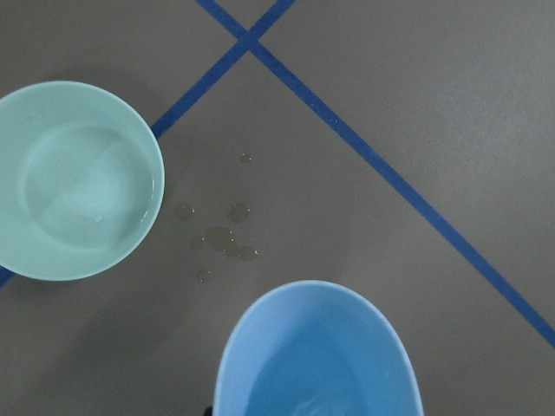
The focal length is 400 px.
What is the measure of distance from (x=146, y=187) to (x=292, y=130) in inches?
4.32

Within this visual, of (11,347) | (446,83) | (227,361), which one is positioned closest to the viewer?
(227,361)

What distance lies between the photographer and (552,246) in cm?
30.8

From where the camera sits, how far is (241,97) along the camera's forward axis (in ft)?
0.94

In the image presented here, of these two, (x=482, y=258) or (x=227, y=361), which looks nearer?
(x=227, y=361)

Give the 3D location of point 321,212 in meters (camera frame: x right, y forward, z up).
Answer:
(0.032, 0.290, -0.004)

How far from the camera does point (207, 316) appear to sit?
28.0 centimetres

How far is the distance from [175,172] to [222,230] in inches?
2.06

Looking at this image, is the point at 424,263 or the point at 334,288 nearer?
the point at 334,288

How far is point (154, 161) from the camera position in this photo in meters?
0.25

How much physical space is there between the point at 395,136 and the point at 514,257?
131 millimetres

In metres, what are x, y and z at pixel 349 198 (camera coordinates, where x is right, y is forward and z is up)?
(0.052, 0.292, 0.006)

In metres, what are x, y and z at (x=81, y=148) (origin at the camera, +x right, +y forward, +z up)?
(-0.132, 0.269, 0.039)

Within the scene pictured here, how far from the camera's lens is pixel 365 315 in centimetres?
15.9

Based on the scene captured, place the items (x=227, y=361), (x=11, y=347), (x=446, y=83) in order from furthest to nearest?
(x=446, y=83), (x=11, y=347), (x=227, y=361)

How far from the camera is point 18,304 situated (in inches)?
10.51

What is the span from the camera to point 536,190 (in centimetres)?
30.8

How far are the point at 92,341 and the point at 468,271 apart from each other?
275mm

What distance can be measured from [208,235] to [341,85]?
0.14 metres

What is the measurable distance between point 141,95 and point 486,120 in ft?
0.84

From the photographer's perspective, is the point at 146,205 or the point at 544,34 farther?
the point at 544,34

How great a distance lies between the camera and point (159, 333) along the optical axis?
0.906ft

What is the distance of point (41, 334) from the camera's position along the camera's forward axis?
268 millimetres
